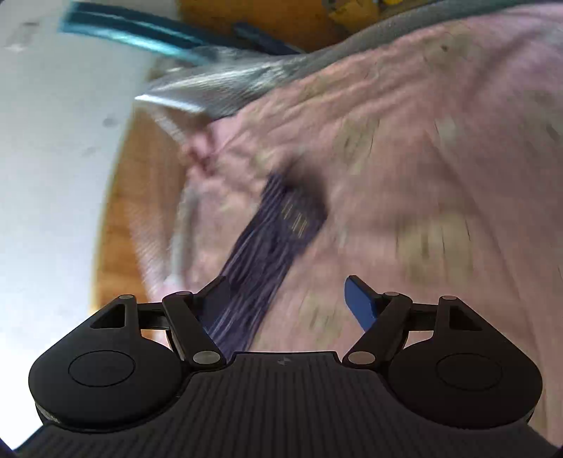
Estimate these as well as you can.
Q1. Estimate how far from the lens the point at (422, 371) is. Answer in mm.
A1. 52

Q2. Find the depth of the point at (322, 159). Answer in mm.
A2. 265

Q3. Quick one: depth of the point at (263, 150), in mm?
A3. 369

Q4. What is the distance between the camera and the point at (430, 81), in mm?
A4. 175

